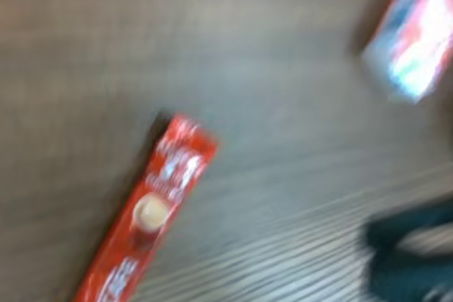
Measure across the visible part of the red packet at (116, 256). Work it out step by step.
True span ≈ 2.7 cm
Edges: (98, 247), (144, 270)
Span in pixels = sqrt((144 - 98)^2 + (270 - 247)^2) = 51 px
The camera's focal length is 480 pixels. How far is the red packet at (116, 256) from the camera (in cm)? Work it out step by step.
Depth = focal length * true span / span in pixels = 480 * 2.7 / 51 = 25.4 cm
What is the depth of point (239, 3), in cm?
26.2
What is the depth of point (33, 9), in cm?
20.2
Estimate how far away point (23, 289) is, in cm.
22.1
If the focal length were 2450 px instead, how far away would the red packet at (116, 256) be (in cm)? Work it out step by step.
Depth = focal length * true span / span in pixels = 2450 * 2.7 / 51 = 129.7 cm
